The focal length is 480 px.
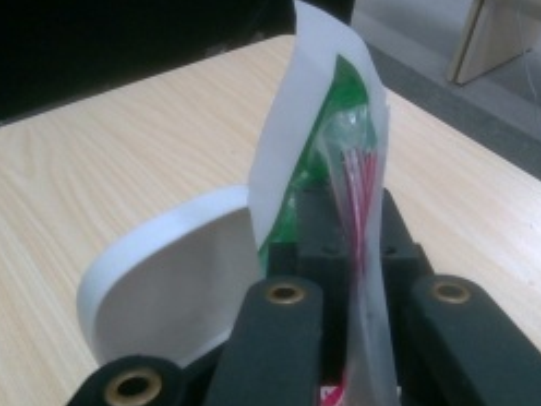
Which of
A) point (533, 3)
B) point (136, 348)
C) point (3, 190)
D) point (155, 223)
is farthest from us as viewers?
point (533, 3)

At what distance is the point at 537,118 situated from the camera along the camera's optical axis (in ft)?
5.416

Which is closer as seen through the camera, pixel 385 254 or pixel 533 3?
pixel 385 254

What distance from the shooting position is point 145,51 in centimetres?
97.7

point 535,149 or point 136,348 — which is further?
point 535,149

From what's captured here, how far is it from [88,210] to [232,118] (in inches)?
6.41

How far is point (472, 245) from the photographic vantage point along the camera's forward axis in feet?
1.214

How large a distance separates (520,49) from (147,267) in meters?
2.144

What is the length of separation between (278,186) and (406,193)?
1.041ft

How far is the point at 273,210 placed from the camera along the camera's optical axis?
11.4 cm

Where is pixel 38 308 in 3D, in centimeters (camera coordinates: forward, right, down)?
(31.7, -15.0, 6.8)

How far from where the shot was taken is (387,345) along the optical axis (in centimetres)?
7.7

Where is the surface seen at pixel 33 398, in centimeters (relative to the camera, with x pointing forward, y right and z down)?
(27.8, -13.3, 11.0)

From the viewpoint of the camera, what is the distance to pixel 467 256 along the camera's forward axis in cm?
36.2

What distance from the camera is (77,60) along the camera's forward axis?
0.883 m

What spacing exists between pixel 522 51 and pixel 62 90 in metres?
1.820

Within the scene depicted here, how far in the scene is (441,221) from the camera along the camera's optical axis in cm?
38.7
